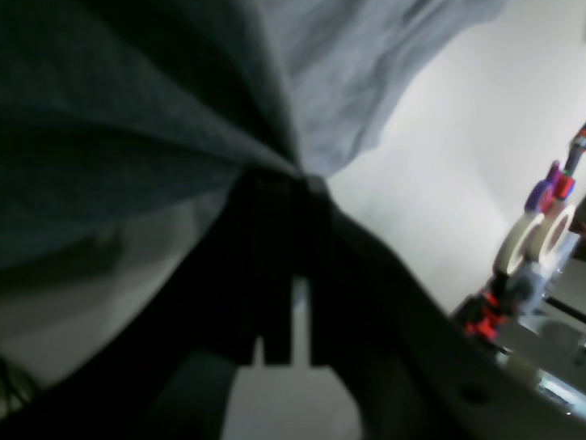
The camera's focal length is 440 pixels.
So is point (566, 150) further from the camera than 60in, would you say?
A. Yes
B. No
B.
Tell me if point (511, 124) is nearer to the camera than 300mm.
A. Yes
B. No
B.
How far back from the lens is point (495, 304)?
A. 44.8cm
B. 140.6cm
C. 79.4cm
C.
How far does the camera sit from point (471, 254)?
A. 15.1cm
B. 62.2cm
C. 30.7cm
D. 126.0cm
B.
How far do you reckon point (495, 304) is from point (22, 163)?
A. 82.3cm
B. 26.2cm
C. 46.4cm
A.
